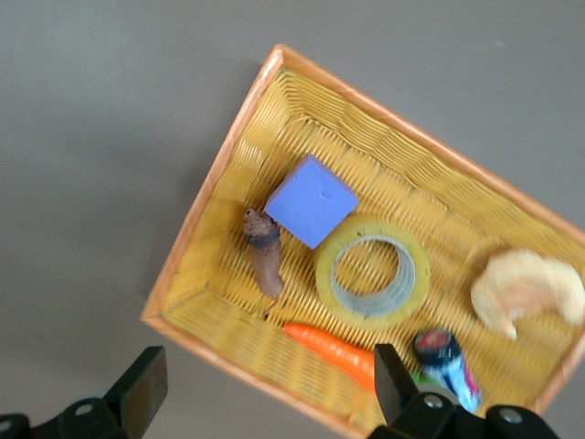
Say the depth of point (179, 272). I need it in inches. About 13.2 inches.
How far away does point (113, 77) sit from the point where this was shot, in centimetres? About 36.3 centimetres.
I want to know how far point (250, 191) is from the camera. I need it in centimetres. About 36.7 centimetres.
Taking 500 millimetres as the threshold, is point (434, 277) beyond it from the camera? No.
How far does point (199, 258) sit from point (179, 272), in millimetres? About 26 millimetres.
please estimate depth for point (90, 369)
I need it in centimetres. About 41.6 centimetres.
